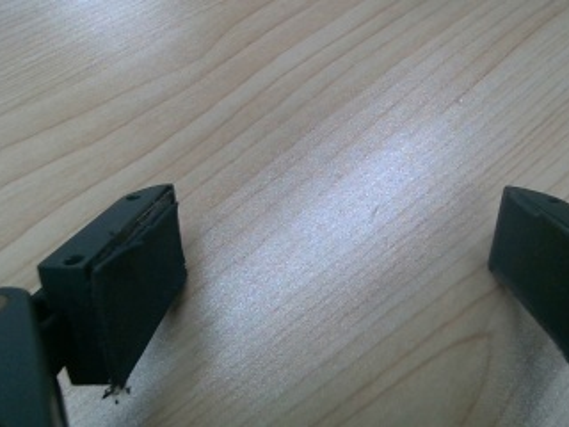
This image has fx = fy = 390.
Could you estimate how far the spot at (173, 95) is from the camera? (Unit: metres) 0.127 m
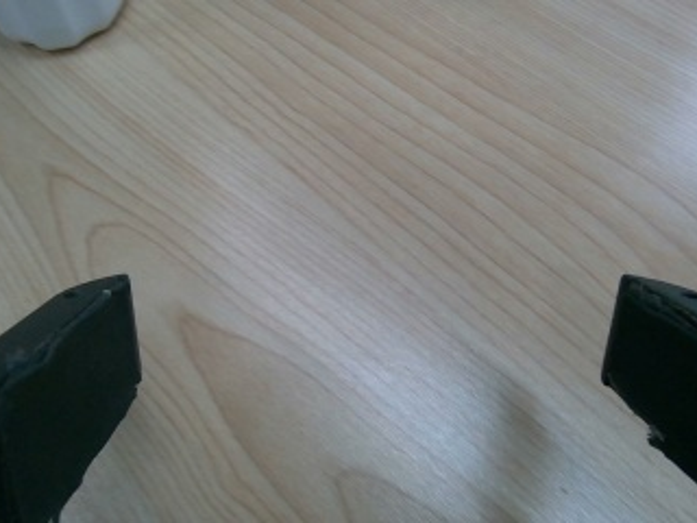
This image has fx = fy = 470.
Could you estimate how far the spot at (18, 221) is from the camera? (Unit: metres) 0.139 m
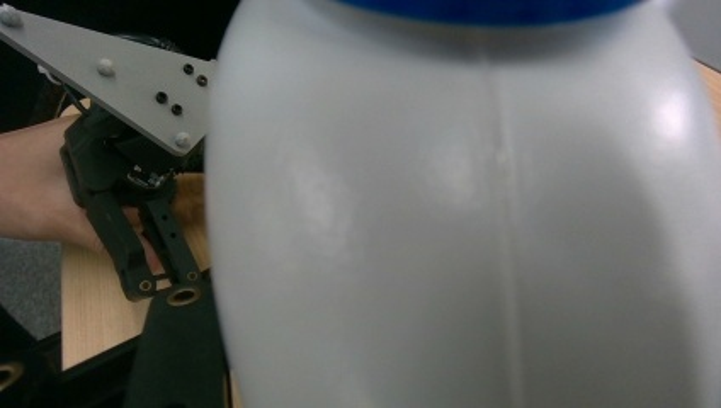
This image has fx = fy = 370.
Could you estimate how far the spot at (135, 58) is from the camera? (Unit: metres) 0.150 m
